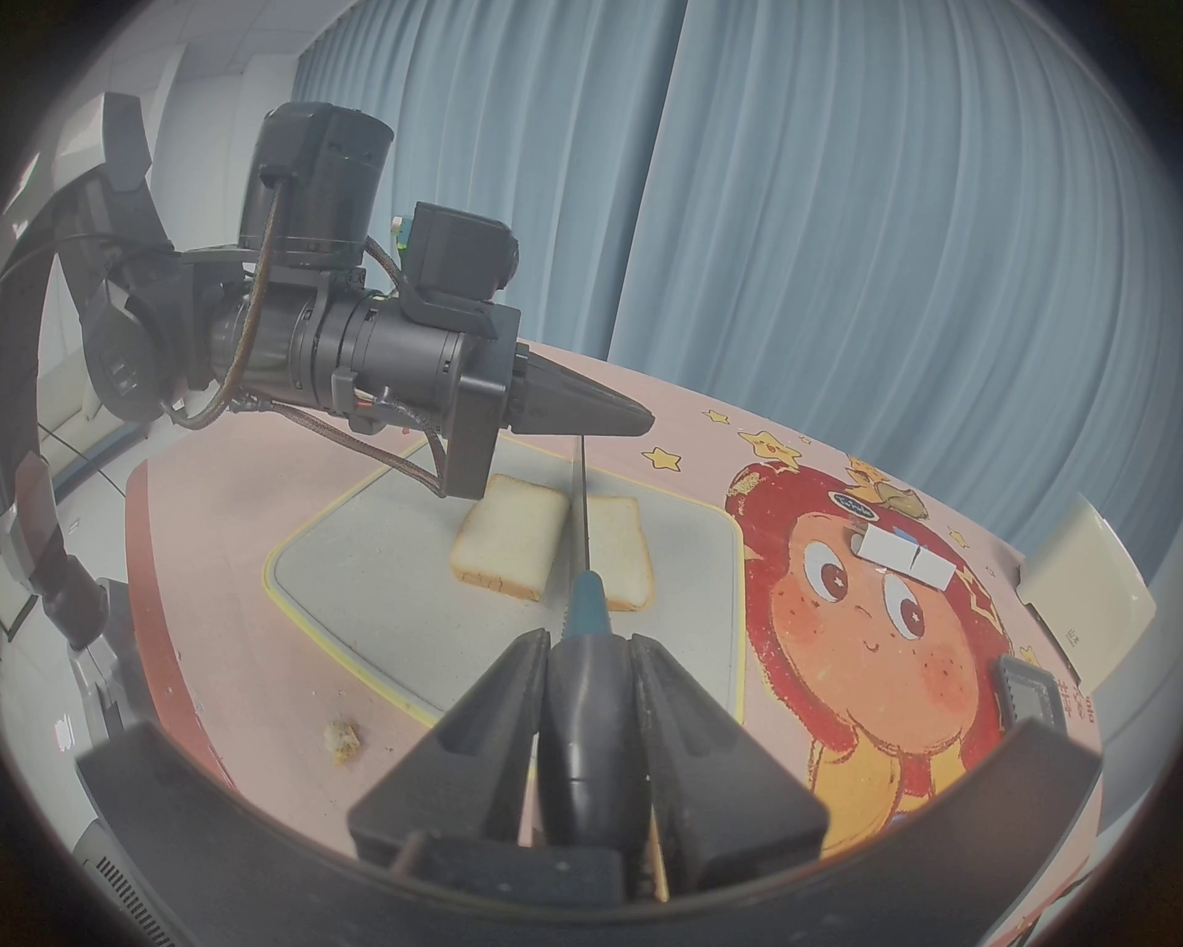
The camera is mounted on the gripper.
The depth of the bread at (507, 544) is 16.5 centimeters.
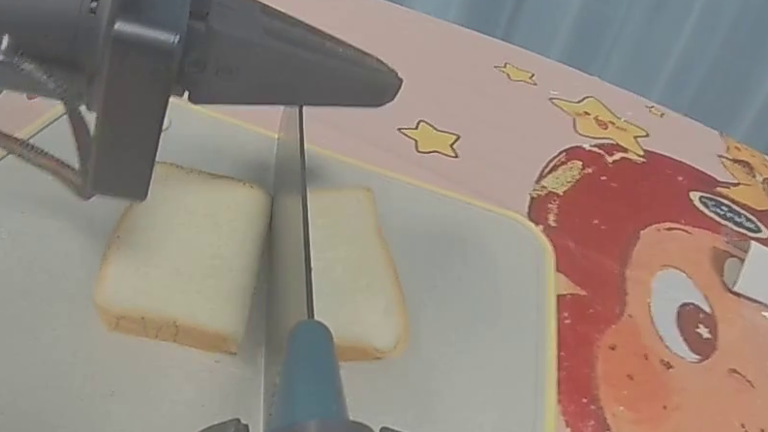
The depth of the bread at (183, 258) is 17.3 centimeters.
